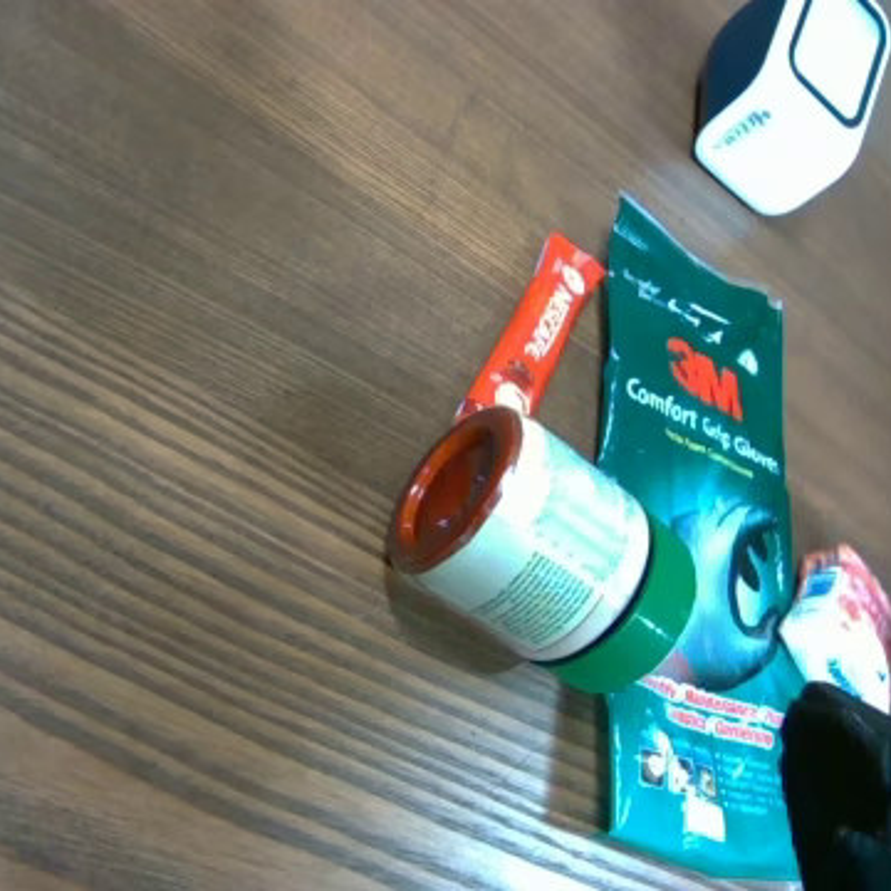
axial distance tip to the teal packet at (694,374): 29.5 cm
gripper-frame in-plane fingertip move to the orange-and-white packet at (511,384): right: 5.5 cm, then down: 4.8 cm
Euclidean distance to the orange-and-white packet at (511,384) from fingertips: 24.3 cm
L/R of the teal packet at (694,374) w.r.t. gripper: right
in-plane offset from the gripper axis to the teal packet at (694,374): right: 15.5 cm, then down: 6.8 cm
